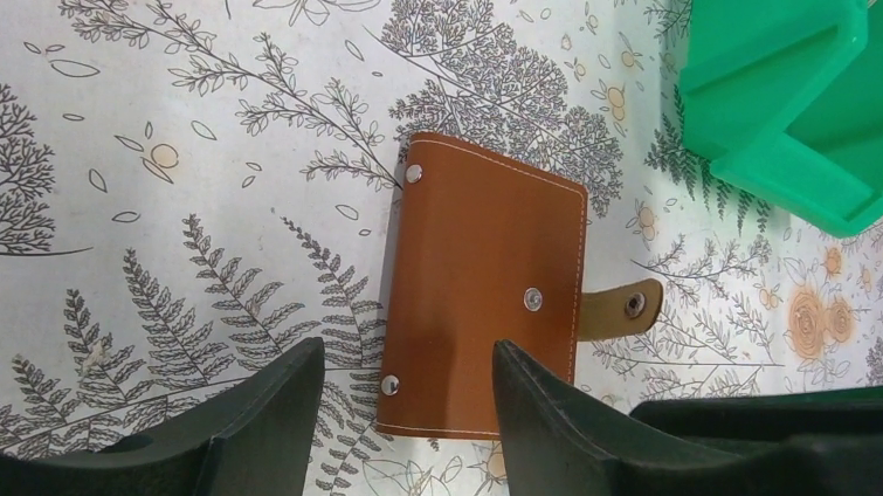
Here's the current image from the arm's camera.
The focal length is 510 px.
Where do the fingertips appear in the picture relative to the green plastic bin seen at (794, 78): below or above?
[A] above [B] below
B
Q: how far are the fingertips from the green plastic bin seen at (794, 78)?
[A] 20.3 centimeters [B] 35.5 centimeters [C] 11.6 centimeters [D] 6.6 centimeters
A
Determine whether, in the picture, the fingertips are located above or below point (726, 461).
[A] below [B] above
B
